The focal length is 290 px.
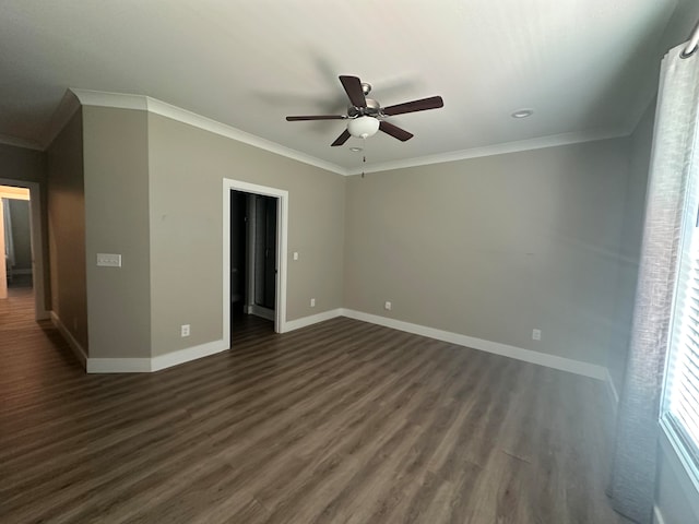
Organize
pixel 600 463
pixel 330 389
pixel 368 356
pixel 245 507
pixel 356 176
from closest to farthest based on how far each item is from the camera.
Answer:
pixel 245 507 < pixel 600 463 < pixel 330 389 < pixel 368 356 < pixel 356 176

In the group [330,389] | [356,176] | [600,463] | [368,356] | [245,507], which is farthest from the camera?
[356,176]

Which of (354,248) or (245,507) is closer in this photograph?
(245,507)

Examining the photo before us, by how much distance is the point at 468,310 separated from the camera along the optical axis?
406cm

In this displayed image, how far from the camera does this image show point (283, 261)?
4320 mm

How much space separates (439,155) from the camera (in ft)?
13.6

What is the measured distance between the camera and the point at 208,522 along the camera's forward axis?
4.77ft

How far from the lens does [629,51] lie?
187 centimetres

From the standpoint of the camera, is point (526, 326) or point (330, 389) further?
point (526, 326)

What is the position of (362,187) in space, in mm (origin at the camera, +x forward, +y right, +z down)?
(5070, 222, -1322)

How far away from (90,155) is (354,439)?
11.6 ft

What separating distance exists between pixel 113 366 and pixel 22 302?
479cm

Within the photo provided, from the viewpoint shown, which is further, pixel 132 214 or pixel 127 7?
pixel 132 214

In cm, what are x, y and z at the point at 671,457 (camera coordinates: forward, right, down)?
(135, 151, 92)

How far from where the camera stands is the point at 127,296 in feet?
9.63

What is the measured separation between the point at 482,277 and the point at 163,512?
388cm

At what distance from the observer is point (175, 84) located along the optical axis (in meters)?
2.49

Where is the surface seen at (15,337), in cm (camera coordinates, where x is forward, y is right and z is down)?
(383, -446, 101)

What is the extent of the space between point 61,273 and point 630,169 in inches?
266

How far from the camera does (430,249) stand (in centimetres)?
438

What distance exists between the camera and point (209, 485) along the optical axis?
168 centimetres

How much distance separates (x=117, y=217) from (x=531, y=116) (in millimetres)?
4253

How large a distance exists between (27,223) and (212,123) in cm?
996
